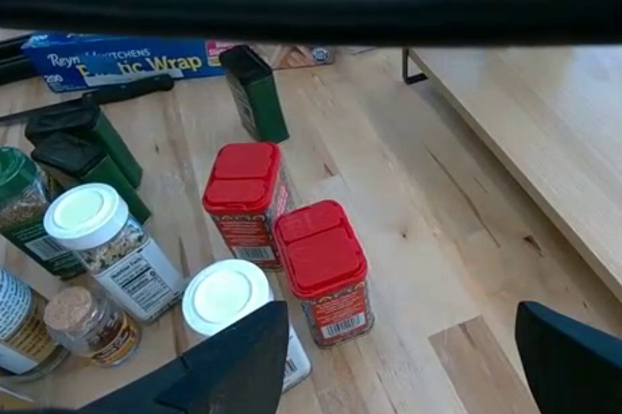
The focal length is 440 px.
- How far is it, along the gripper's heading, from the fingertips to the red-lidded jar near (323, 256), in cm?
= 14.6
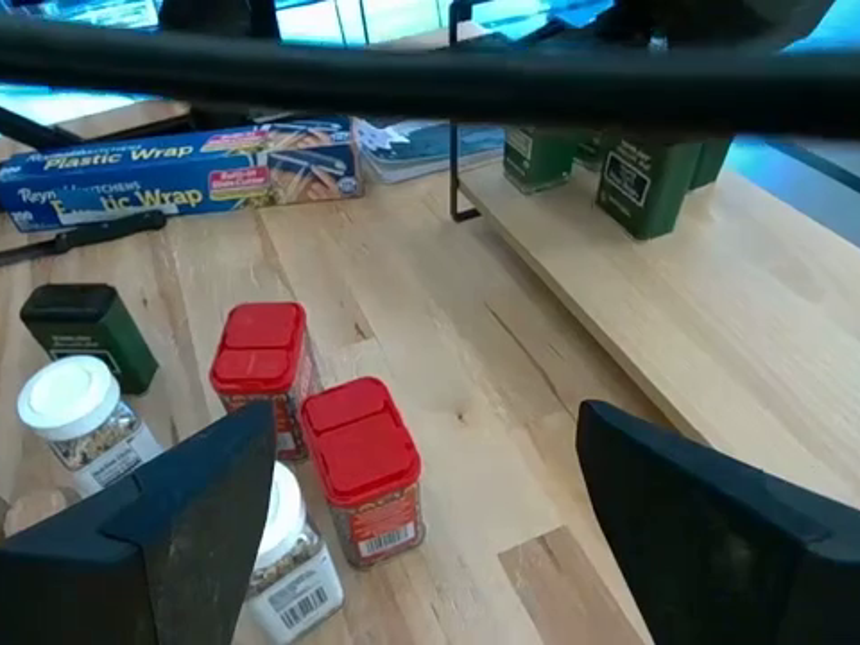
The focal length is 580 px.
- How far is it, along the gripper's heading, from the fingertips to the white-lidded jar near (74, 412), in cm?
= 14.6
